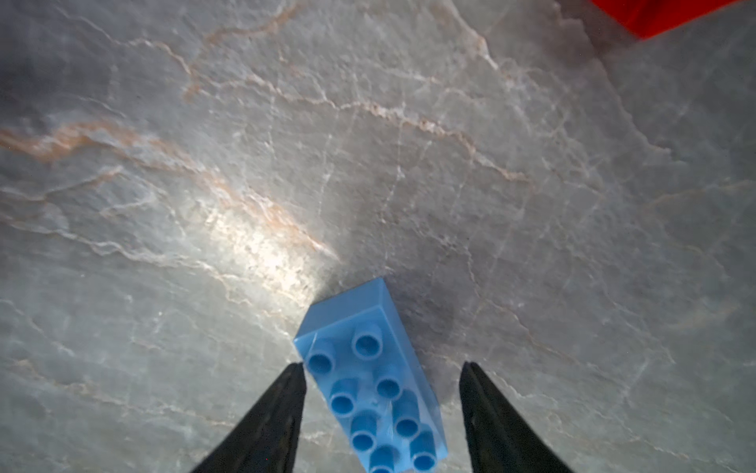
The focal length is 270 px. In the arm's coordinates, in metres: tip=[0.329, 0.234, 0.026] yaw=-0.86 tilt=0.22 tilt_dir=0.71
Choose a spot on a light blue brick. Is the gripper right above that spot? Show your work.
Light blue brick: at (352, 343)
Where the gripper would land: (381, 381)
Error right in the picture: about -0.009 m
Error up in the picture: about 0.022 m
Picture right, in the arm's axes = (cos(yaw), sin(yaw)) = (cos(-0.86), sin(-0.86)) = (0.652, -0.758)
Picture up, in the arm's axes = (-sin(yaw), cos(yaw)) = (0.758, 0.652)
Move = error right * picture right + error up * picture up = -0.009 * (0.652, -0.758) + 0.022 * (0.758, 0.652) = (0.011, 0.021) m
Target = tip + move = (0.329, 0.234) + (0.011, 0.021) = (0.340, 0.255) m
Distance to move = sqrt(0.011^2 + 0.021^2) = 0.024 m
Lined up (within 0.02 m)? 0.024 >= 0.02, so no
